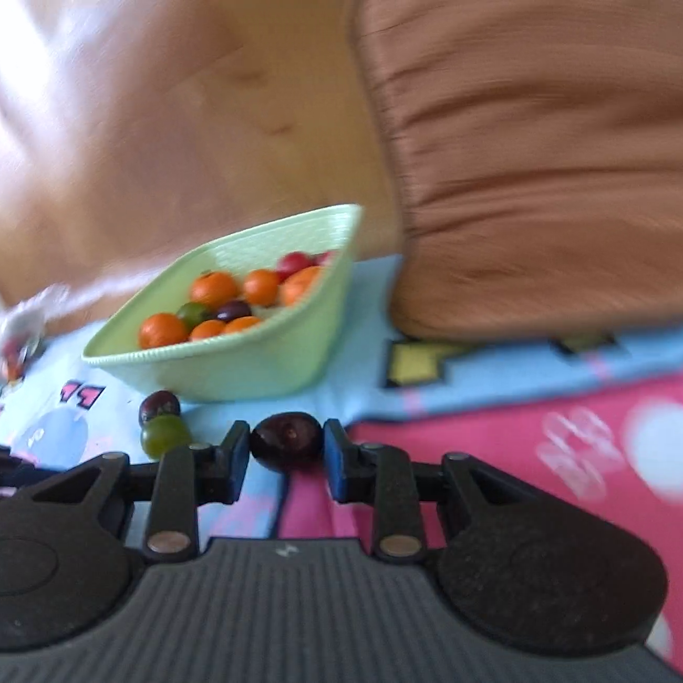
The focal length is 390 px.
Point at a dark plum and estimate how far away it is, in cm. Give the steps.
Location: (286, 442)
Endpoints: (281, 413), (292, 470)
Size in the image = √((292 - 281)² + (470 - 413)²) = 58 px
Actual size ≈ 2.1 cm
Depth = focal length × actual size / size in the image = 390 × 2.1 / 58 = 14.1 cm
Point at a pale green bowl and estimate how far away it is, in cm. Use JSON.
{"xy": [277, 356], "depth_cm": 18.2}
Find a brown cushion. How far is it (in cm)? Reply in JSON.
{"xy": [549, 134], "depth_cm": 20.6}
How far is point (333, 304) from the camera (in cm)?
20.5
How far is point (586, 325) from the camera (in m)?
0.135
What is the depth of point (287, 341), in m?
0.177
